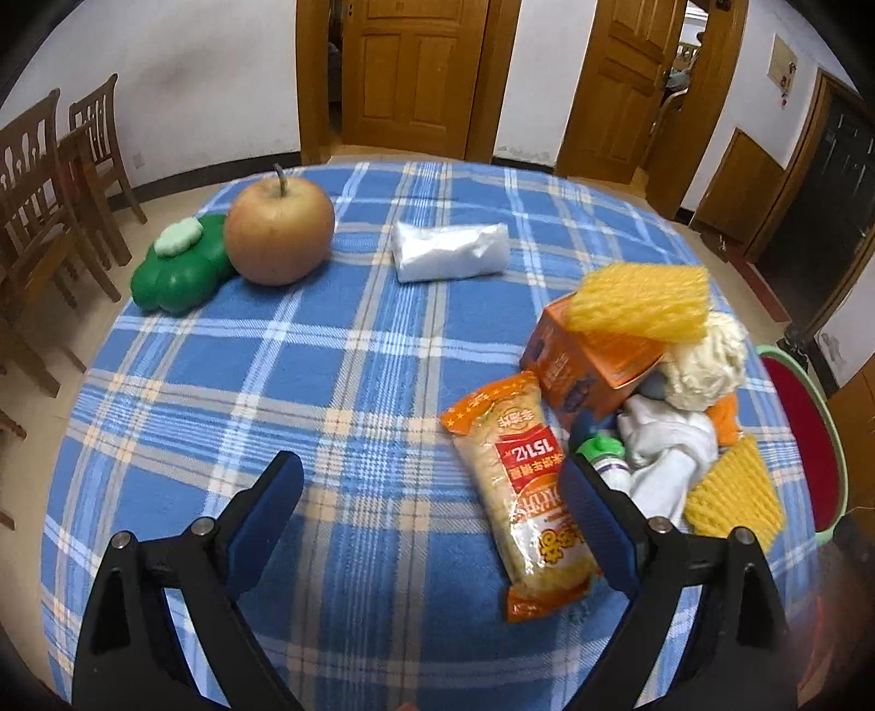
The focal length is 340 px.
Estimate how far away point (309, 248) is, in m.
0.17
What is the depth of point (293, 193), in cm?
16.2
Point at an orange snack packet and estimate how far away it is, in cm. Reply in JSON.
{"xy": [520, 493], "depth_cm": 11.2}
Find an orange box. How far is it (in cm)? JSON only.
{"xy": [585, 367], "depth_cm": 12.7}
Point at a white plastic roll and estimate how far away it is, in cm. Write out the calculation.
Location: (449, 252)
Edges: (392, 251), (509, 254)
Apparent size = √((509 - 392)² + (254 - 251)²) = 117 px
Actual size ≈ 7.2 cm
Depth = focal length · actual size / apparent size = 340 · 7.2 / 117 = 20.9 cm
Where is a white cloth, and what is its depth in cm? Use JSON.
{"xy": [673, 449], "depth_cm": 10.6}
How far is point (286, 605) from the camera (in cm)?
9.4
